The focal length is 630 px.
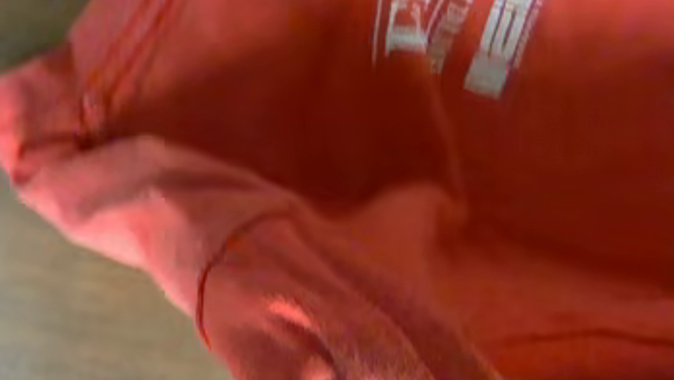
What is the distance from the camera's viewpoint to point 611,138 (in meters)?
0.243

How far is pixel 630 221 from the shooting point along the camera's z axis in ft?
0.803

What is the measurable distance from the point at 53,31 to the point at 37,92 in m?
0.023

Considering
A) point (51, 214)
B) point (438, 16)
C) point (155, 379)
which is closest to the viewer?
point (51, 214)

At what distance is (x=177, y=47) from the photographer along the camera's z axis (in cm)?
20.9

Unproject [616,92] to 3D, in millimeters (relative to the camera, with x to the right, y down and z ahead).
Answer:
(103, -36, 241)

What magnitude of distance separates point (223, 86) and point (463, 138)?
0.089m

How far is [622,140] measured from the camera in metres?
0.243

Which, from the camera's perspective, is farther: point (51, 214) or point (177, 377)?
point (177, 377)

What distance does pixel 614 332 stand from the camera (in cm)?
23.1

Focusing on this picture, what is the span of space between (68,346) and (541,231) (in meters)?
0.186

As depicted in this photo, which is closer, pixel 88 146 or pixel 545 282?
pixel 88 146

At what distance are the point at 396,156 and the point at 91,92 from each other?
10.7cm

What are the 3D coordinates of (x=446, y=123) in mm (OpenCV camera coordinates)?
(39, -24, 231)

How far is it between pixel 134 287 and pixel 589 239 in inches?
6.83

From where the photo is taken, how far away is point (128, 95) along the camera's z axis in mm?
209

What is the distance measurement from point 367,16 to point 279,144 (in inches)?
2.10

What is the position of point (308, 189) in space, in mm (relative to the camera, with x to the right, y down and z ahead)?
(-10, 0, 224)

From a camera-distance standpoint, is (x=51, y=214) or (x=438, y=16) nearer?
(x=51, y=214)

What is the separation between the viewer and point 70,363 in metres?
0.237

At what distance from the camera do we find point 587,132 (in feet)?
0.793

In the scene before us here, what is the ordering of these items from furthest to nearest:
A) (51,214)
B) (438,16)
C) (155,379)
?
(155,379) → (438,16) → (51,214)

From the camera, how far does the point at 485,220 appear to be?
0.240 m
